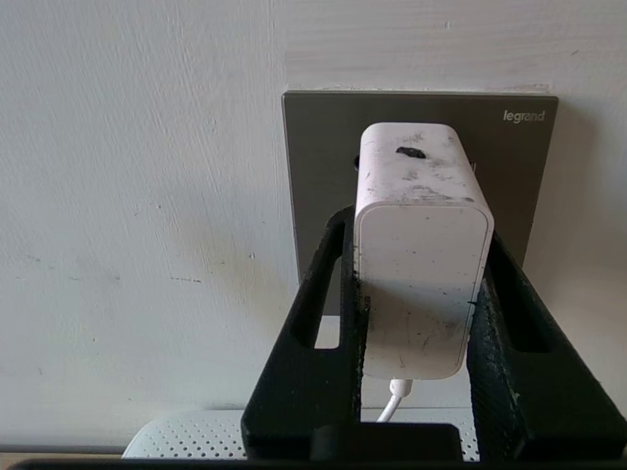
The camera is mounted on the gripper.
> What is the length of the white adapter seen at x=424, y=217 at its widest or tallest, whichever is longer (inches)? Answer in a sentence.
Judging from the image, the white adapter seen at x=424, y=217 is about 3.0 inches long.
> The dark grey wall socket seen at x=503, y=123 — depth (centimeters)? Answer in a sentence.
The dark grey wall socket seen at x=503, y=123 lies at roughly 14.7 centimeters from the camera.
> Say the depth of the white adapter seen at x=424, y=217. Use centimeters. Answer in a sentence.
In camera coordinates, the white adapter seen at x=424, y=217 has a depth of 9.3 centimeters.
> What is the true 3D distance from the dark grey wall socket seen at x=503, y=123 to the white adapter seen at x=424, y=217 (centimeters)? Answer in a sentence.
The straight-line distance between the dark grey wall socket seen at x=503, y=123 and the white adapter seen at x=424, y=217 is 7.3 centimeters.
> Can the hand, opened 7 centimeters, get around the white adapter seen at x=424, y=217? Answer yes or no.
Yes.
